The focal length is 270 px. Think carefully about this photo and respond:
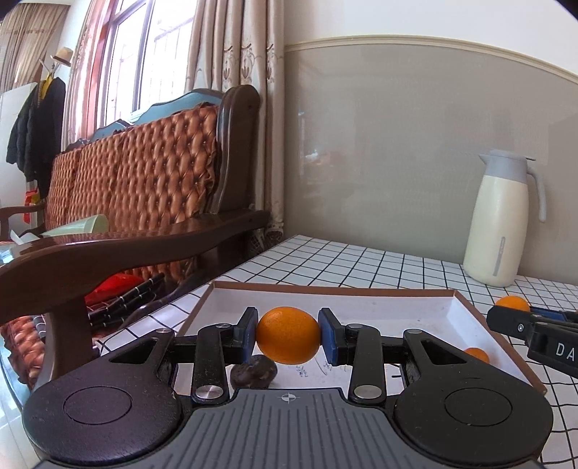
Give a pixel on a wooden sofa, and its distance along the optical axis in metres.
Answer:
(144,202), 0.680 metres

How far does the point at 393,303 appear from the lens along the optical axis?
32.3 cm

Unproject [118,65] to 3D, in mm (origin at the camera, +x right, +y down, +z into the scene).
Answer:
(-1196, -1289, 1272)

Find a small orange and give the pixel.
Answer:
(476,354)

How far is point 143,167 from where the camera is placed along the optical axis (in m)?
0.698

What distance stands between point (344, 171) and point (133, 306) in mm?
596

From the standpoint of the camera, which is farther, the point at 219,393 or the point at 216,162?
the point at 216,162

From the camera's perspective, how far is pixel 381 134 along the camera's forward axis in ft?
1.924

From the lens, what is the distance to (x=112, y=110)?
138.7 centimetres

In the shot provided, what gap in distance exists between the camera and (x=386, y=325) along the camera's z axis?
0.319 metres

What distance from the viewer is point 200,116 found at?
0.603m

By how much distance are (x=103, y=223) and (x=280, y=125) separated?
64.9cm

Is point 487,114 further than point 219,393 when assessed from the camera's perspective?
Yes

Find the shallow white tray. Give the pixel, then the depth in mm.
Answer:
(397, 306), 324 mm

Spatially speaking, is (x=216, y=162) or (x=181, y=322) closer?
(x=181, y=322)

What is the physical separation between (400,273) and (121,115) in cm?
177.3

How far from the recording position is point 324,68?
1.953 ft

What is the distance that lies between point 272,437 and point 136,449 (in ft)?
0.095

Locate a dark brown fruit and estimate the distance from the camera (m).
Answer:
(253, 371), 0.206 m

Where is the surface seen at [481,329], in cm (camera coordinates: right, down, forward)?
(22.4, 9.3, 24.6)

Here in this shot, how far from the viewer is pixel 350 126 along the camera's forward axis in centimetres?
61.3
